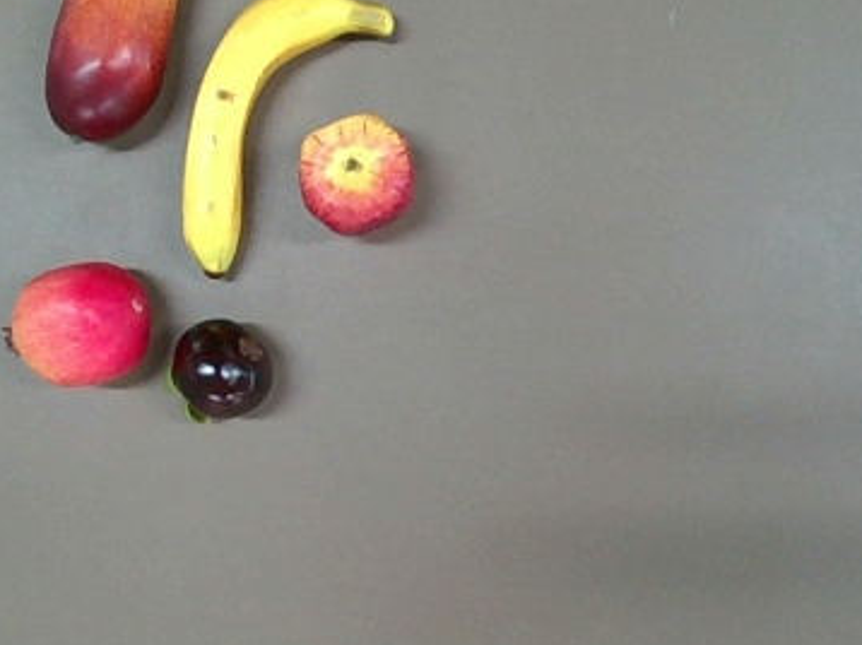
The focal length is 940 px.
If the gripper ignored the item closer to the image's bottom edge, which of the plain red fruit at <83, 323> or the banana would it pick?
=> The banana.
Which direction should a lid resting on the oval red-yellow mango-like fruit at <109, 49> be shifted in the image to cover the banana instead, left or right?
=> Right.
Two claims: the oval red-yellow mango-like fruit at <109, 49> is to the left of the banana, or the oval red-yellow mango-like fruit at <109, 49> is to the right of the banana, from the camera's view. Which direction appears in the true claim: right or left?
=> Left.
